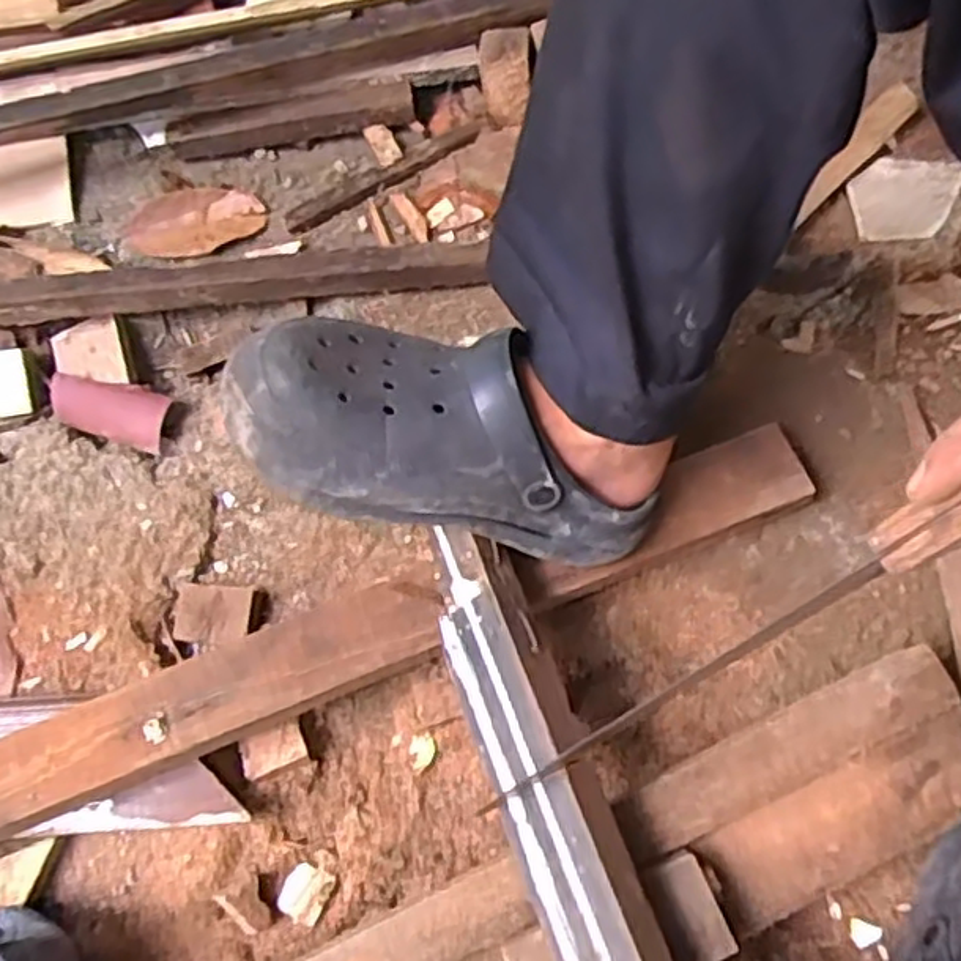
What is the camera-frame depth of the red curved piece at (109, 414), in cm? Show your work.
Edges: (49, 396), (163, 425)
Actual span across the line of sight ≈ 8.9 cm
Span in the image = √((163 - 49)² + (425 - 396)²) = 118 px
Focal length ≈ 910 px
Depth = focal length · actual span / span in the image = 910 · 8.9 / 118 = 68.6 cm
